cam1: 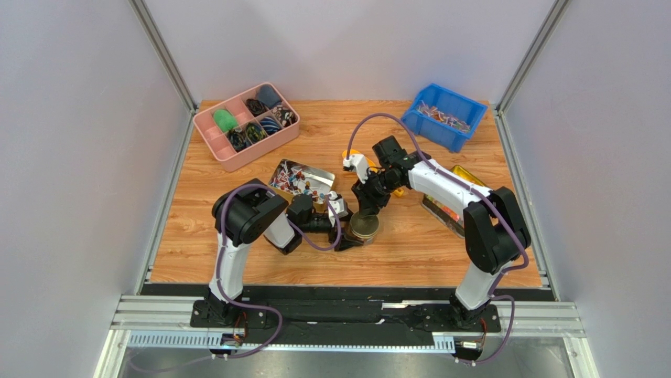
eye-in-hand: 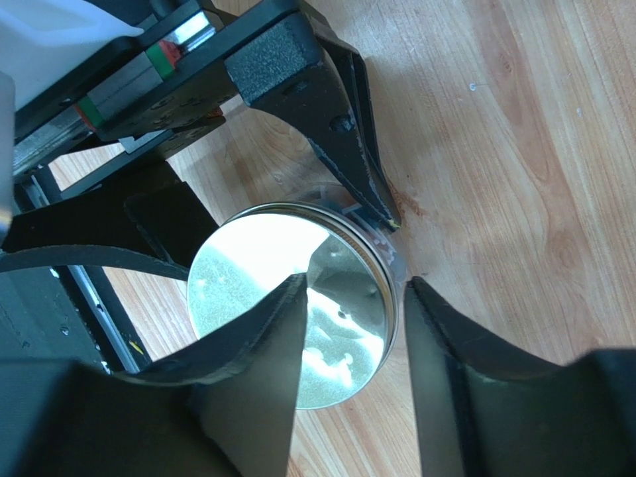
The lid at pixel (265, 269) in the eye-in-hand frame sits 0.162 m from the camera.
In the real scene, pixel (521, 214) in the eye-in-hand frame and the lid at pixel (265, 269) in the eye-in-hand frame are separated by 0.117 m, point to point.
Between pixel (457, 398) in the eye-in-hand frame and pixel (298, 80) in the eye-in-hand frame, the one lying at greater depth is pixel (298, 80) in the eye-in-hand frame.
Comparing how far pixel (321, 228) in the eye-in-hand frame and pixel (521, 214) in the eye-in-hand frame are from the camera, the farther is pixel (521, 214) in the eye-in-hand frame.
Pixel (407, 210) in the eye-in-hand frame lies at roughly 0.206 m from the camera.
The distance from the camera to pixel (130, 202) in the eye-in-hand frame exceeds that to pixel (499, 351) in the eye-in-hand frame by 0.102 m.
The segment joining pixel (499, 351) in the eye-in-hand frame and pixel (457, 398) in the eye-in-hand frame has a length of 0.020 m.
